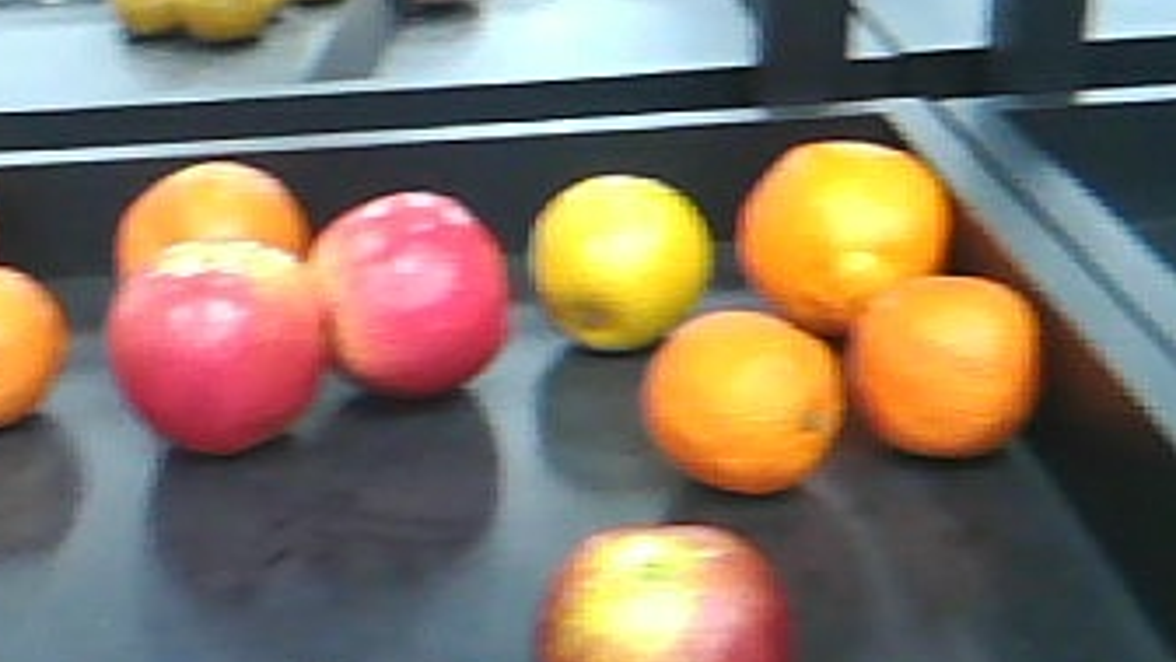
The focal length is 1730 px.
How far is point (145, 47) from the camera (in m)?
1.487
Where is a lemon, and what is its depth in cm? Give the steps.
Position in the image: (617, 246)
Edges: (530, 262), (712, 262)
Apparent size = 712 − 530 = 182 px
True size ≈ 8.7 cm
Distance = focal length × true size / apparent size = 1730 × 8.7 / 182 = 82.7 cm
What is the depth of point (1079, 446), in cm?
67.0
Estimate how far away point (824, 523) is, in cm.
68.4
